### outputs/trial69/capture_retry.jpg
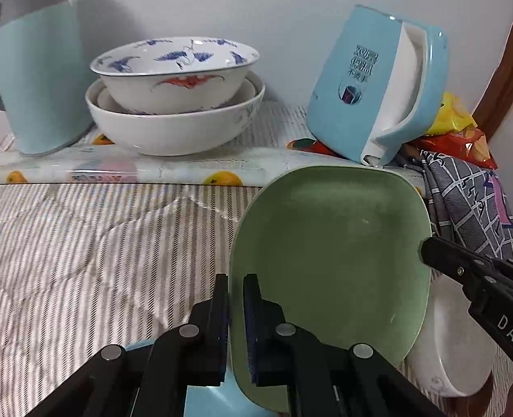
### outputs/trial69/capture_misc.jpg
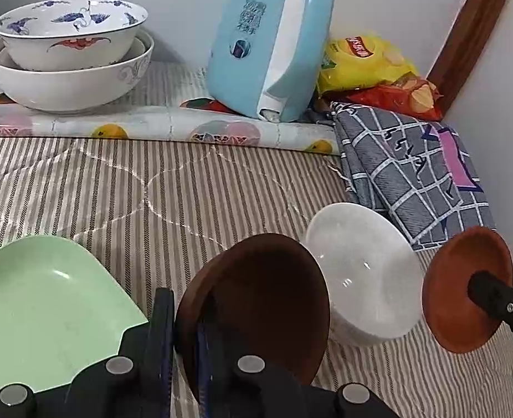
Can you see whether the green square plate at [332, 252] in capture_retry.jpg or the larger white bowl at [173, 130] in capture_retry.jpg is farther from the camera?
the larger white bowl
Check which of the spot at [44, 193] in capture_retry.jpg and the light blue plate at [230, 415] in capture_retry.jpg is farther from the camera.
the spot at [44, 193] in capture_retry.jpg
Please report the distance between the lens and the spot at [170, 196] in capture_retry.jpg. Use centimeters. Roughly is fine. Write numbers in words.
twenty-three centimetres
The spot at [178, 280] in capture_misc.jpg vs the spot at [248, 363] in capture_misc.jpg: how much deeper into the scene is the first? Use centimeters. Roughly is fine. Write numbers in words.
eighteen centimetres
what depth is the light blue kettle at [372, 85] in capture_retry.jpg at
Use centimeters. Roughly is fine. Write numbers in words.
twenty-three centimetres
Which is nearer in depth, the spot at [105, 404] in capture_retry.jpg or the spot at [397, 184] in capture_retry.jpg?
the spot at [105, 404] in capture_retry.jpg
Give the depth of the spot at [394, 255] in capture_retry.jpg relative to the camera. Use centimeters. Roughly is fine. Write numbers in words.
fifteen centimetres
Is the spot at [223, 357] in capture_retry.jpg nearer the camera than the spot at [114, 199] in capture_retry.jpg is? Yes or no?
yes
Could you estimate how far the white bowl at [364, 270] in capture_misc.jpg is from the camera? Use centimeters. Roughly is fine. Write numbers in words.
thirty centimetres
